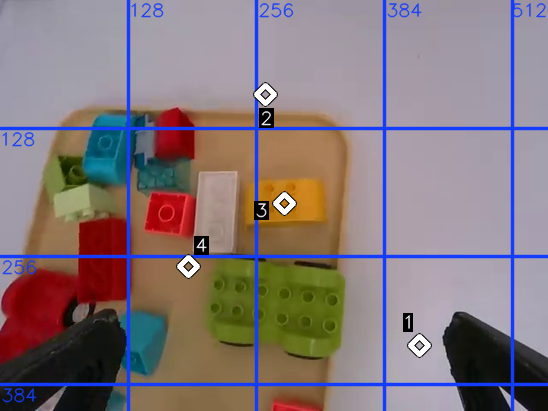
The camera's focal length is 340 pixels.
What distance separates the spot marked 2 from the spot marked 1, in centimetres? 23.3
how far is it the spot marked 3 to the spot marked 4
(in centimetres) 9.5
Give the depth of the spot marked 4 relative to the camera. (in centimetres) 26.8
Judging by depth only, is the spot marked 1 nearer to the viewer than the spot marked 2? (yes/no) Yes
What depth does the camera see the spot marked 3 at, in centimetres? 24.4
